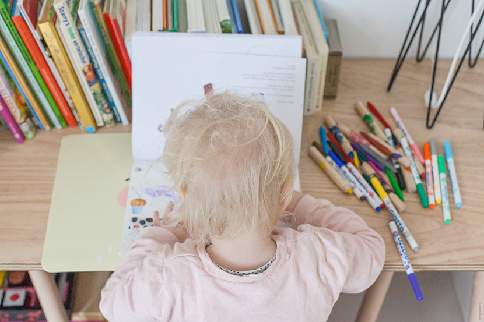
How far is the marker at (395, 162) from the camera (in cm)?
88.3
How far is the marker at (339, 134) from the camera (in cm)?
92.7
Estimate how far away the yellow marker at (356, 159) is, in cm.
88.7
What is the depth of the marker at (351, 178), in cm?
85.9
